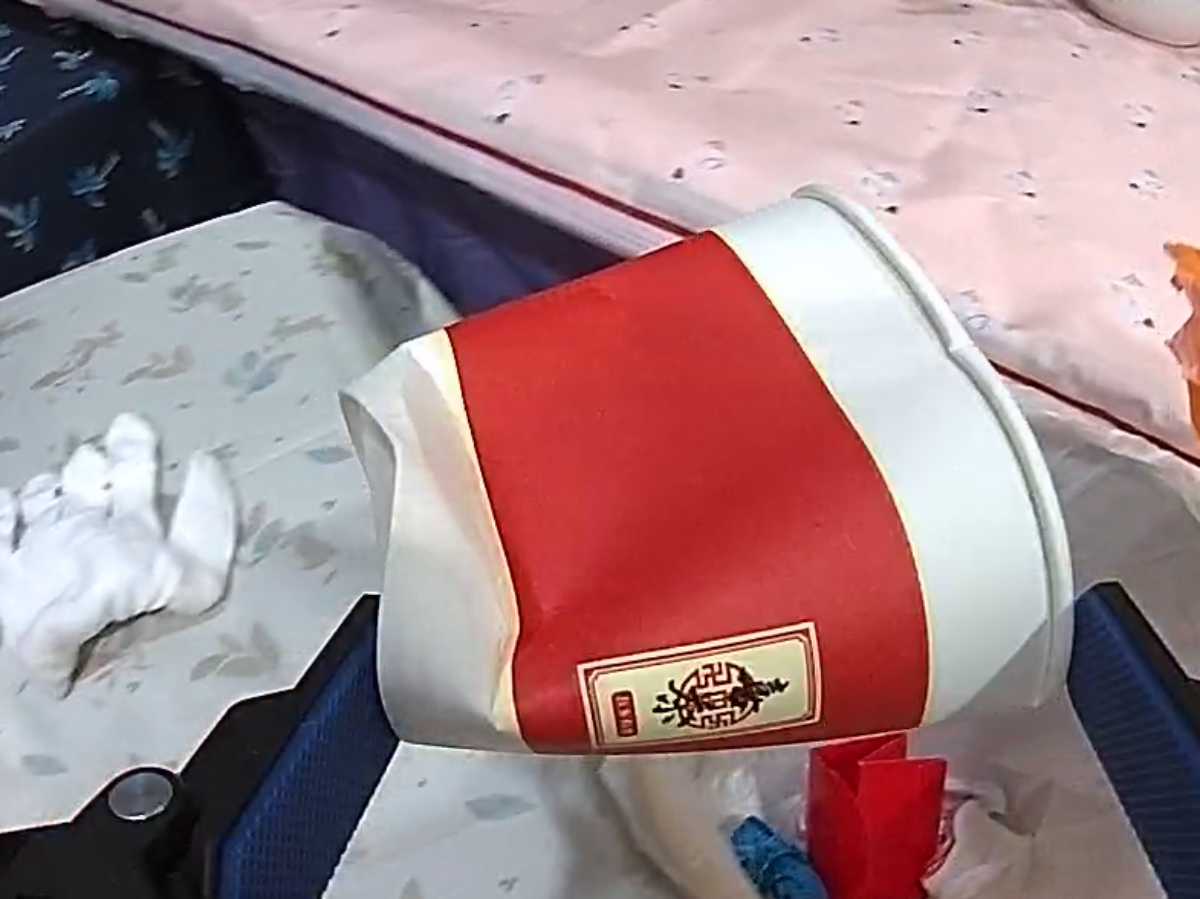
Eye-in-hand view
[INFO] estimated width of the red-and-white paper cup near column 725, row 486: 8.1 cm
